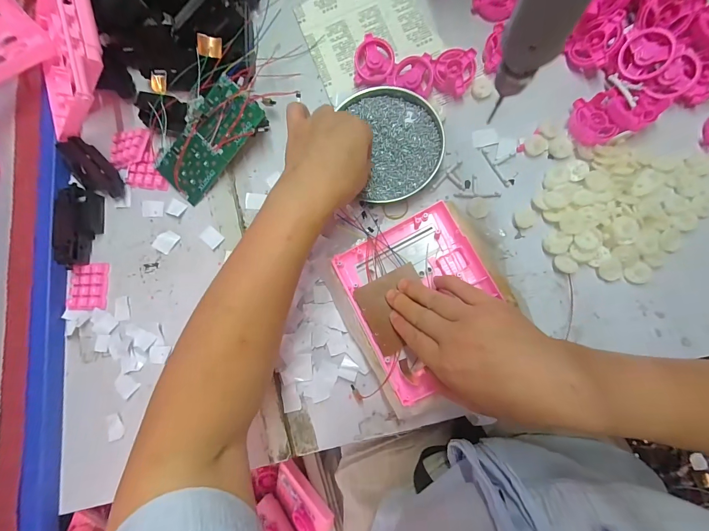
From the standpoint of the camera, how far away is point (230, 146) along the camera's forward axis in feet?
1.26

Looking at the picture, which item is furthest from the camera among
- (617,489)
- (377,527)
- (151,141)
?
(151,141)

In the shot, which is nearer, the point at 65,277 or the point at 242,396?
the point at 242,396

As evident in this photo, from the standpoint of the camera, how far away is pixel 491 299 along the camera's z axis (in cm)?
27.0

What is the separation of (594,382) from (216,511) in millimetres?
255

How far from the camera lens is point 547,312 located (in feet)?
1.14

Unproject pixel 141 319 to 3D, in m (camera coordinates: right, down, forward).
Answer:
(-0.262, 0.066, 0.399)

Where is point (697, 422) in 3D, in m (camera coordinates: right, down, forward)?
(0.230, 0.105, 0.217)

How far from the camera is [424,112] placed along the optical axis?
373 millimetres

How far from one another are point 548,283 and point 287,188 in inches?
11.43

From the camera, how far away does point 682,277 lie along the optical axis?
32.8cm

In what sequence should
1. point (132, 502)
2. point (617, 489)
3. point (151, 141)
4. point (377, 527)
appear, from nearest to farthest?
point (132, 502) < point (617, 489) < point (377, 527) < point (151, 141)

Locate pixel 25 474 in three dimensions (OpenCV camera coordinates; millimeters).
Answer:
(-374, 238, 369)

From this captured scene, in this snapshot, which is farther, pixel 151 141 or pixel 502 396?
pixel 151 141

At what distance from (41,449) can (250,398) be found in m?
0.33

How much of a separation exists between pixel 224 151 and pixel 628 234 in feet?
1.48

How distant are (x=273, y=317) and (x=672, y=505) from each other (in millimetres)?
313

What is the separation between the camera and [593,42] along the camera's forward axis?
13.88 inches

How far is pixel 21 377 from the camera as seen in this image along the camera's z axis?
0.40 metres

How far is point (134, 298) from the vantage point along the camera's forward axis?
40.5cm

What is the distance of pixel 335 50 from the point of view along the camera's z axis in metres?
0.42

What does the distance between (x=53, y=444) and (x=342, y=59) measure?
1.926ft

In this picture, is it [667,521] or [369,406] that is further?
[369,406]
